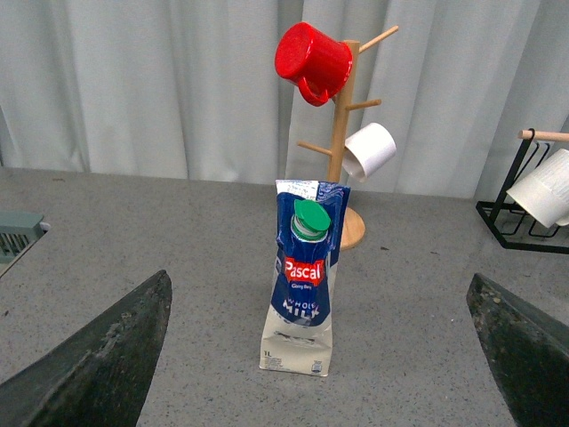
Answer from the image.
In a left-right flipped copy of this image, is the gripper to the right or left of the cup? right
As the wrist camera sees it, which direction, left or right, brings the gripper toward contact with the cup? right
